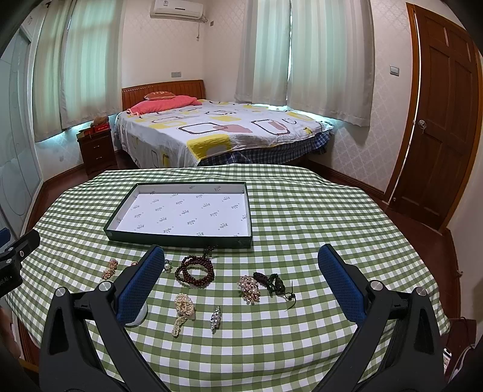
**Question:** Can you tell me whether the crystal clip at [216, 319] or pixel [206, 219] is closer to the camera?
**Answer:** The crystal clip at [216, 319] is closer.

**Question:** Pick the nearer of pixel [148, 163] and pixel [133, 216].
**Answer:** pixel [133, 216]

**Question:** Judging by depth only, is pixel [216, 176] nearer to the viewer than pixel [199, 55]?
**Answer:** yes

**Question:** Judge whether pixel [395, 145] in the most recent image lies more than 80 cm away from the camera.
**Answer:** yes

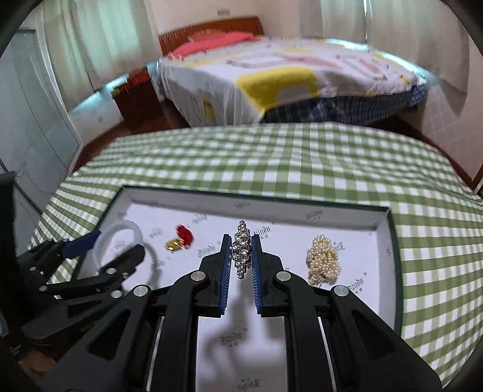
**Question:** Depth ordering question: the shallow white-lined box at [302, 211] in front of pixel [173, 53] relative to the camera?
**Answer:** yes

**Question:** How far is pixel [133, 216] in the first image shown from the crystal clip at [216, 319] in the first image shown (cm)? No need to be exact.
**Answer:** It's about 34 cm.

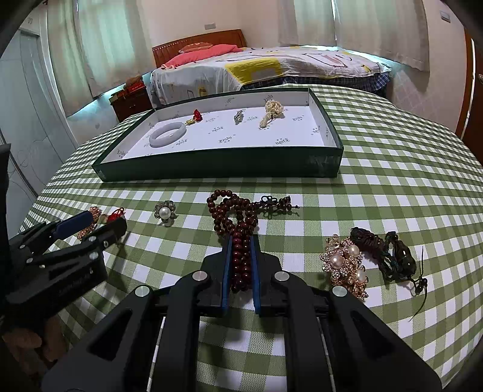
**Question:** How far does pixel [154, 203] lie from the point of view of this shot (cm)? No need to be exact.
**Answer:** It's 18 cm away.

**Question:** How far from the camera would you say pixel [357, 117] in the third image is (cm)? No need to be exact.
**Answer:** I'd say 26 cm.

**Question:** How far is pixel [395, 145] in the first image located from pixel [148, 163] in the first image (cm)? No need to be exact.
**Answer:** My estimate is 200 cm.

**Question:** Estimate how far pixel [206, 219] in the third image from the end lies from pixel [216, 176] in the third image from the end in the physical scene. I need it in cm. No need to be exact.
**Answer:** Just about 22 cm.

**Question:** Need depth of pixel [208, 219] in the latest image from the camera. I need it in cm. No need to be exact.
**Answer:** 16 cm from the camera.

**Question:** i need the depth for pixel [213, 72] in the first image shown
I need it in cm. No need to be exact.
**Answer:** About 242 cm from the camera.

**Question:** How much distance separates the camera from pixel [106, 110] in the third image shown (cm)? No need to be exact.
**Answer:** I'd say 177 cm.

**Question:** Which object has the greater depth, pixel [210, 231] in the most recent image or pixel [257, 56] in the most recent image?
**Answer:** It would be pixel [257, 56] in the most recent image.

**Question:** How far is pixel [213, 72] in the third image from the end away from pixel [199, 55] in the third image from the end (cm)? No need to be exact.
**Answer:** Roughly 48 cm in a straight line.

